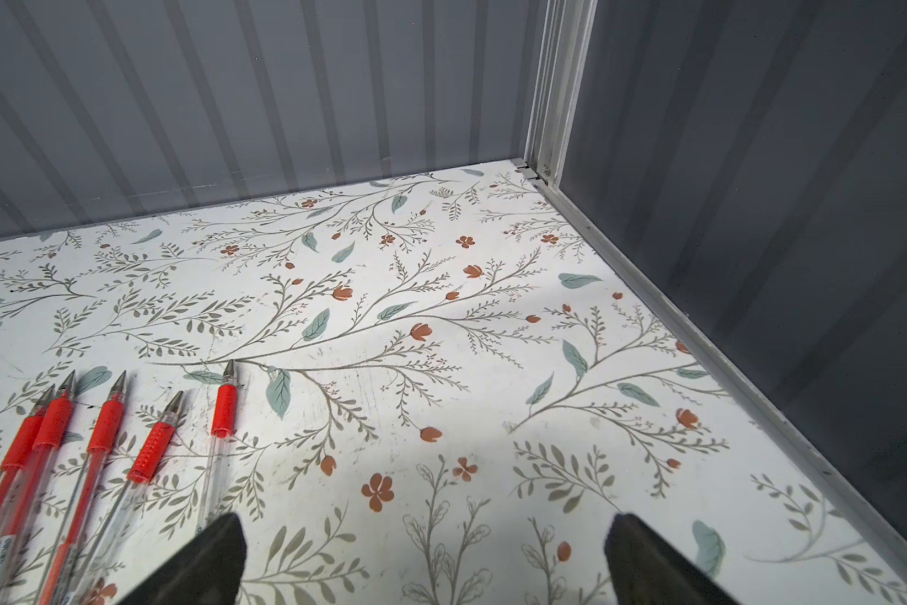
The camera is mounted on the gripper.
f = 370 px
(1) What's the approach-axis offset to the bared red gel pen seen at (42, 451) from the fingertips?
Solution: Roughly 8.9 centimeters.
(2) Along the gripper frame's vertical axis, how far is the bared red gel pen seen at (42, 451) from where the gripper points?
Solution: It's 6.1 centimeters down.
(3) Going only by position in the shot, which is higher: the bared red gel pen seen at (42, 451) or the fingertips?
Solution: The bared red gel pen seen at (42, 451) is higher in the shot.
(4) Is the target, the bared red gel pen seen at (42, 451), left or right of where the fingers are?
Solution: I'm going with left.
